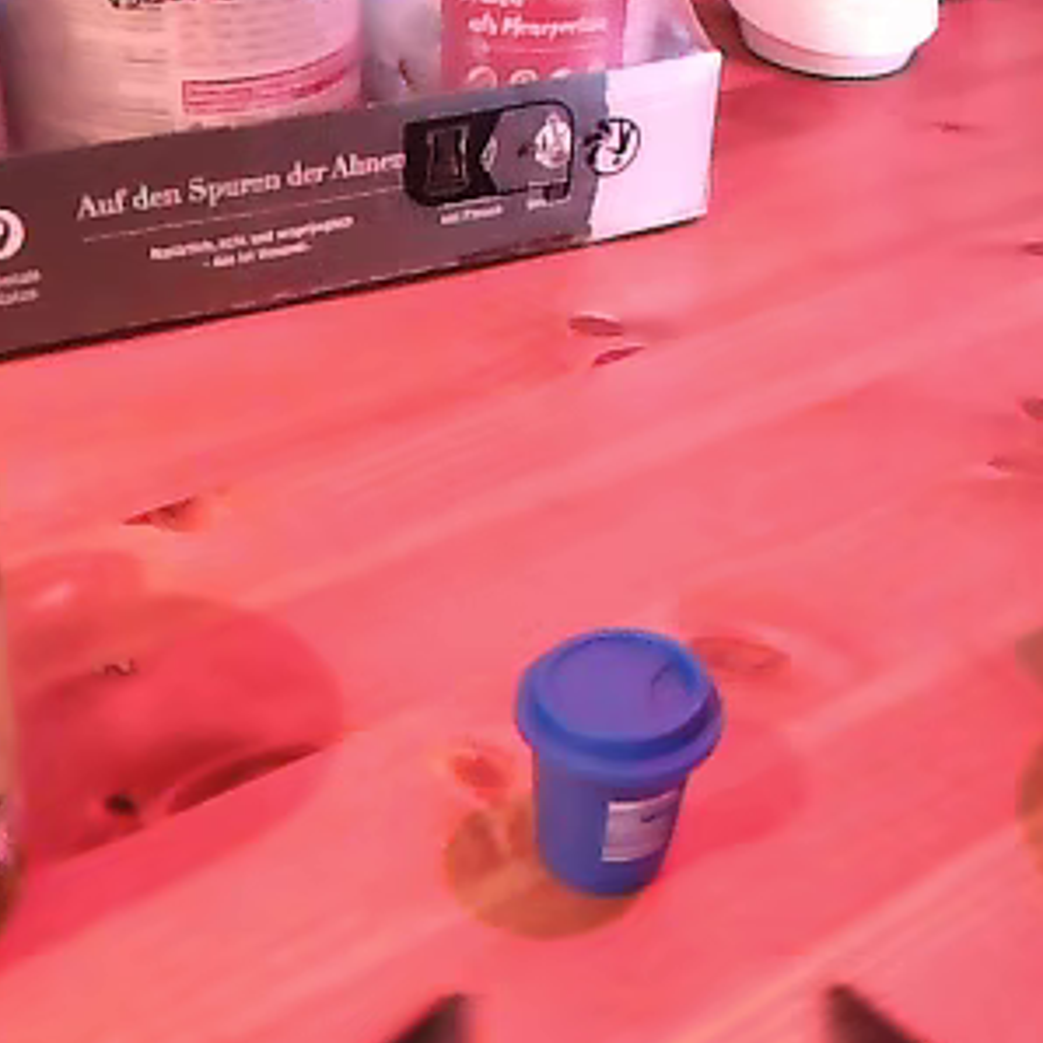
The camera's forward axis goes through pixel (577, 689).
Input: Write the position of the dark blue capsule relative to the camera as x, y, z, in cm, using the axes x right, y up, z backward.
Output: 0.7, -1.0, -26.2
